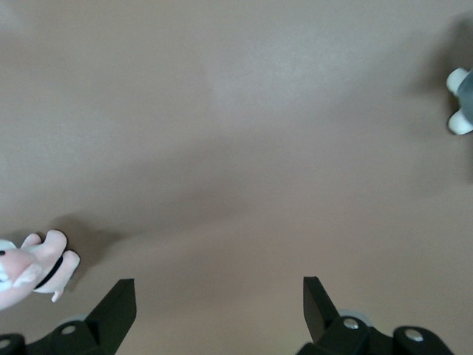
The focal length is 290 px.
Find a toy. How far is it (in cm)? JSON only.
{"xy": [40, 266], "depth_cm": 49.1}
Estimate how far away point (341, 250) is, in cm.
57.2
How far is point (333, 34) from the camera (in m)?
0.477
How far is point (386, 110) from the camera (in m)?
0.504
